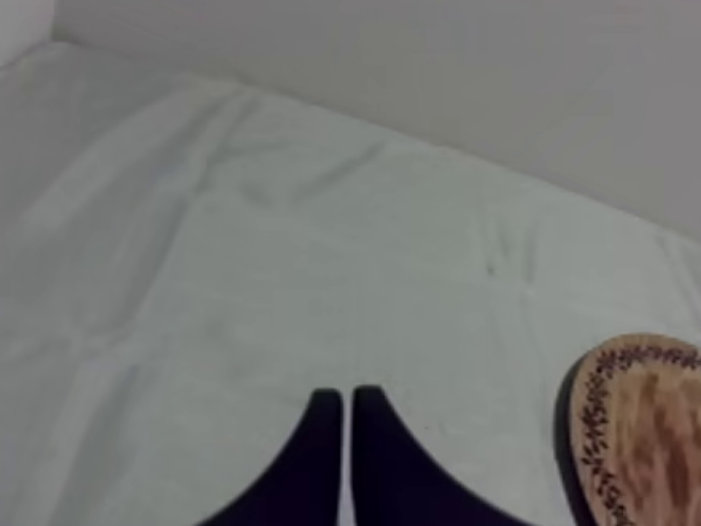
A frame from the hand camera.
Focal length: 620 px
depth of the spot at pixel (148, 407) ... 31.2 centimeters
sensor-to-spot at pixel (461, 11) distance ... 59.7 centimeters
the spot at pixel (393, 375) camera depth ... 38.6 centimeters
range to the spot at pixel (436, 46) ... 62.2 centimeters
